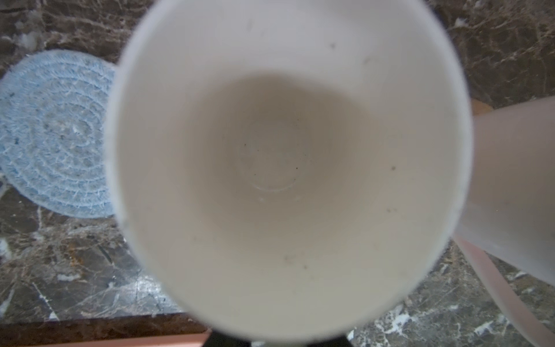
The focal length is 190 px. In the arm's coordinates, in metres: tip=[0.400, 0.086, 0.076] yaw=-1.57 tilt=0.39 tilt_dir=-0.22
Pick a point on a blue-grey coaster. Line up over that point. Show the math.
Blue-grey coaster: at (55, 88)
Spot straight below the gripper: (270, 232)
Offset right in the image ≈ -0.143 m
Offset up in the image ≈ 0.098 m
Image right, in the arm's axes = (cos(yaw), sin(yaw)) = (cos(-1.57), sin(-1.57)) = (0.001, -1.000)
Image up, in the arm's axes = (-sin(yaw), cos(yaw)) = (1.000, 0.001)
Move = offset right × image right + offset up × image up = -0.143 × (0.001, -1.000) + 0.098 × (1.000, 0.001) = (0.098, 0.143) m
New position = tip + move = (0.400, 0.086) + (0.098, 0.143) = (0.498, 0.229) m
Length of the move = √(0.098² + 0.143²) = 0.173 m
Already lined up (within 0.02 m)? 0.173 ≥ 0.02, so no
